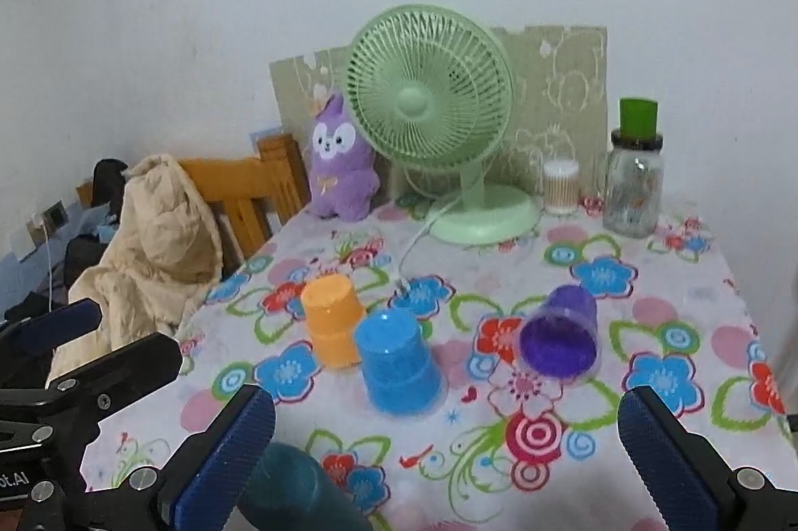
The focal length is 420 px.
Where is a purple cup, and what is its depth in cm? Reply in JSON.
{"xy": [558, 337], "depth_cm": 38.3}
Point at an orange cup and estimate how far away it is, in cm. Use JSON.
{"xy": [334, 310], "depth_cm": 36.7}
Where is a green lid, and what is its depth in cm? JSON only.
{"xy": [637, 112], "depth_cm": 45.7}
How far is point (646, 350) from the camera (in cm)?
36.8
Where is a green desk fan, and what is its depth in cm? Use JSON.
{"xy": [428, 75], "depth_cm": 42.1}
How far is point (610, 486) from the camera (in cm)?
26.1
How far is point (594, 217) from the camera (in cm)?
59.6
